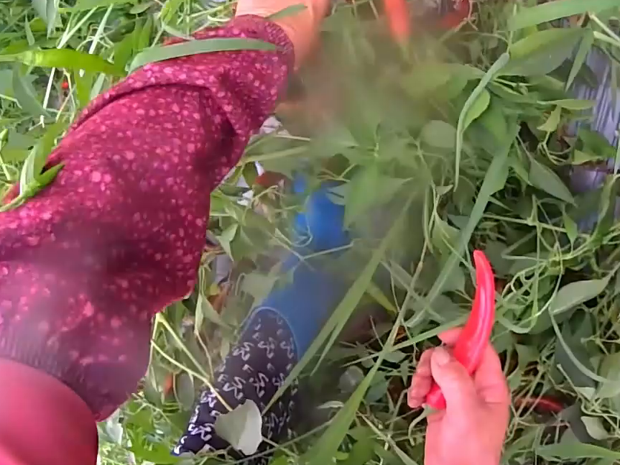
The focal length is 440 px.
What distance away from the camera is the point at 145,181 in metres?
0.230

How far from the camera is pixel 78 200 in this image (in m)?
0.187

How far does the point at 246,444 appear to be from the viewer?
33.6 centimetres

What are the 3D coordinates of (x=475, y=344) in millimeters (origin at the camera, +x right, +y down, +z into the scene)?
(124, 86, 312)

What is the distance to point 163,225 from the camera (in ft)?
0.766

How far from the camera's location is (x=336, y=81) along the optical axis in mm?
423

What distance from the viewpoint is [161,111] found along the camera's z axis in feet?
0.806

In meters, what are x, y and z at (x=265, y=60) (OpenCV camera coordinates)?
(-0.032, -0.120, 0.292)

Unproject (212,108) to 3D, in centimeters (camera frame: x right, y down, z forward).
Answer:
(-6.3, -7.9, 27.1)

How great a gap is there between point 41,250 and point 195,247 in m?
0.102

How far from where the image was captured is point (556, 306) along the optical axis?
0.394m

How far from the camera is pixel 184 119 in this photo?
252mm

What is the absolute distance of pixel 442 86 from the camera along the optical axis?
31.9cm
